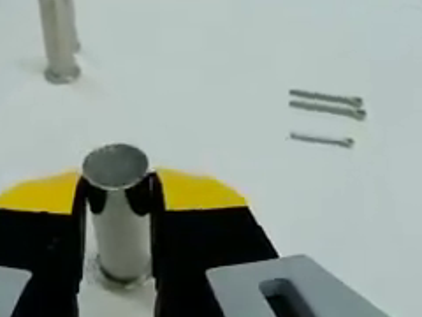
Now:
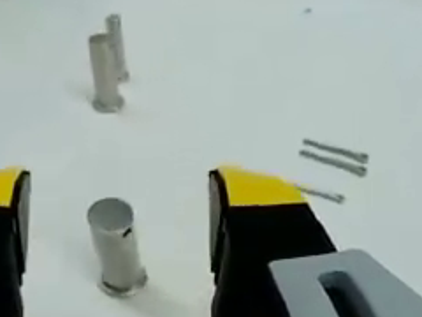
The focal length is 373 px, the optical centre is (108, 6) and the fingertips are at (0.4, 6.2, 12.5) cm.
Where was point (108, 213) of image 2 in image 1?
[112, 166]
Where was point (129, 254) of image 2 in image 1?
[135, 236]
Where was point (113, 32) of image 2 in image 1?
out of view
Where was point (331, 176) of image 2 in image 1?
[328, 122]
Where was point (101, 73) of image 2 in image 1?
[54, 39]
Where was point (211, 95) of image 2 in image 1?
[175, 61]
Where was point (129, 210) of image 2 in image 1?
[142, 159]
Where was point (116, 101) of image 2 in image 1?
[72, 70]
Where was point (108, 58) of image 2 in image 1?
[61, 21]
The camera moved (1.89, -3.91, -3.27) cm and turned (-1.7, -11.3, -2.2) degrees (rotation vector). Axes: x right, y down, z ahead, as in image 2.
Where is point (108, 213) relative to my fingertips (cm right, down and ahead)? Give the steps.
In image 1: (112, 166)
Lens distortion: large, but it has little effect on this depth
Corrected for the turn = (112, 166) rotated by (1.7, 11.3, 2.2) degrees = (180, 158)
Shift in x = 180 - 108 = 72 px
Pixels from centre = 180 - 108 = 72 px
Depth = (focal length * move right - pixels from centre * move ahead) / shift = (373 * 1.89 - 72 * (-3.27)) / 72 = (704.97 - (-235.44)) / 72 = 940.41 / 72 = 13.1 cm
Right of the camera: about 0.0 cm
Down from the camera: about 8.2 cm
Offset = (right, down, depth) - fingertips = (0.0, 8.2, 13.1) - (0.4, 6.2, 12.5) = (-0.4, 2.0, 0.6) cm
Is that point where the fingertips would close? no
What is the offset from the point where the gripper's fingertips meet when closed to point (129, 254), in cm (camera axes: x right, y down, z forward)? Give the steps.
In image 1: (135, 236)
Lens distortion: large, but it has little effect on this depth
Corrected for the turn = (135, 236) rotated by (1.7, 11.3, 2.2) degrees = (201, 230)
Shift in x = 201 - 129 = 72 px
Pixels from centre = 201 - 108 = 93 px
Depth = (focal length * move right - pixels from centre * move ahead) / shift = (373 * 1.89 - 93 * (-3.27)) / 72 = (704.97 - (-304.11)) / 72 = 1009.08 / 72 = 14.0 cm
Right of the camera: about 0.9 cm
Down from the camera: about 11.1 cm
Offset = (right, down, depth) - fingertips = (0.9, 11.1, 14.0) - (0.4, 6.2, 12.5) = (0.5, 4.9, 1.5) cm
Is that point where the fingertips would close? no
